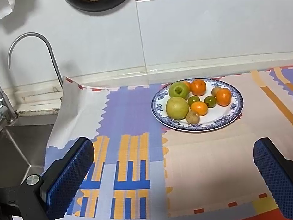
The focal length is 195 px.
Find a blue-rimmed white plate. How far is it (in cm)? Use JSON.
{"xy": [231, 114], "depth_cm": 40.6}
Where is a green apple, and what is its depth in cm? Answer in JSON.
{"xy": [178, 90], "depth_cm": 46.6}
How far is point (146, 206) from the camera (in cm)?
24.9
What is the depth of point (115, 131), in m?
0.406
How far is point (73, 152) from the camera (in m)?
0.085
